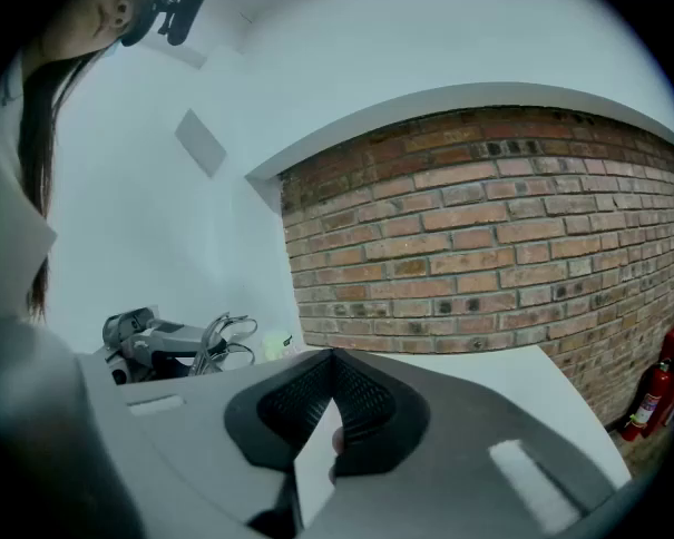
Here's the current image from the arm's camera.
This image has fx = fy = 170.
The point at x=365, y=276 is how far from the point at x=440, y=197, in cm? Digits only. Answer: 31.9
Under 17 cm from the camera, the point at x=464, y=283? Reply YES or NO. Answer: NO
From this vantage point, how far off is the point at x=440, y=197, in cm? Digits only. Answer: 40.4
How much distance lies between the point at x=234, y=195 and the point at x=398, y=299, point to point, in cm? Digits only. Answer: 62.7
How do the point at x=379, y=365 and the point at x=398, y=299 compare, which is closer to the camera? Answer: point at x=379, y=365
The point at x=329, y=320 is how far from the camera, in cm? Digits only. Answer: 59.4
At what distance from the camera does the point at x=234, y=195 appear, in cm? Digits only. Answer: 48.9
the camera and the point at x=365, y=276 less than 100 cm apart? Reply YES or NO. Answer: YES
